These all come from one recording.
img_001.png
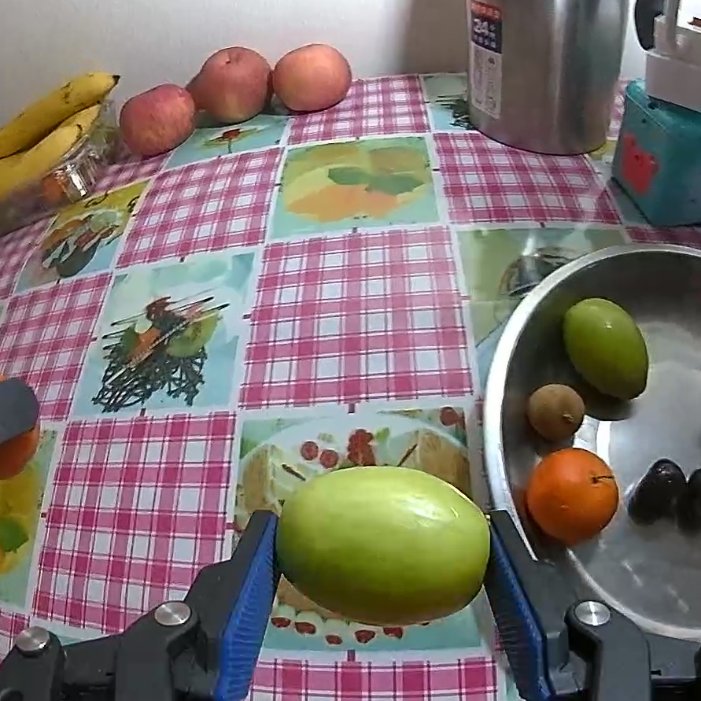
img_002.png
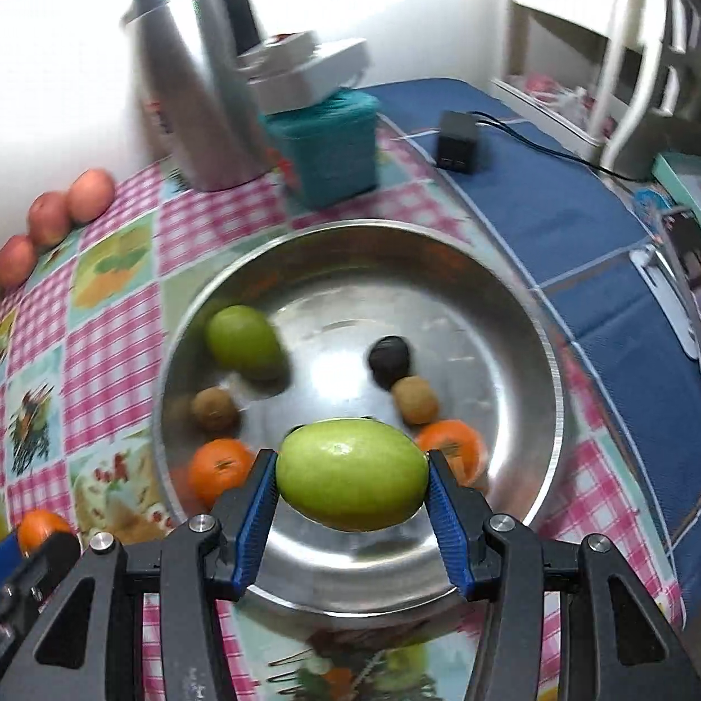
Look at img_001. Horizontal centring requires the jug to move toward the left.
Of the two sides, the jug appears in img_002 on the left.
